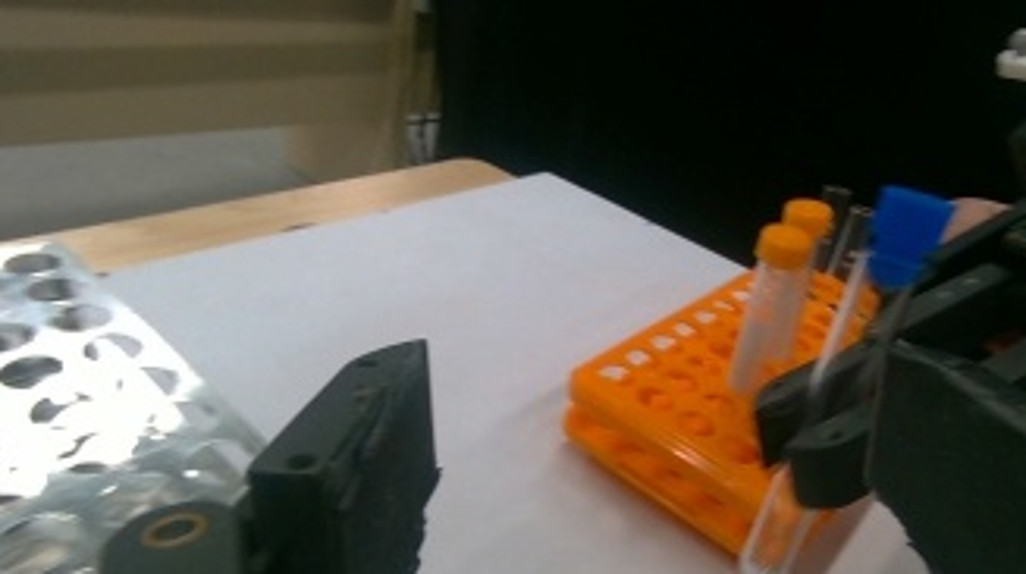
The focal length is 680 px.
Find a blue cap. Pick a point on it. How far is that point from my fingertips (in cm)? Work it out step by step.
Where the fingertips would meet: at (642, 388), depth ≈ 11.2 cm
Blue cap: at (914, 214), depth ≈ 15.0 cm
Ahead = object depth - fingertip depth = 15.0 - 11.2 = 3.8 cm
Right of the fingertips ≈ 6.4 cm
Down from the fingertips ≈ -3.8 cm
Total distance = sqrt(ahead^2 + right^2 + down^2) = sqrt(3.8^2 + 6.4^2 + (-3.8)^2) = 8.4 cm
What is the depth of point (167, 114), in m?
1.460
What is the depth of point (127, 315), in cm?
24.6
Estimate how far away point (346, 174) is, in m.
2.023
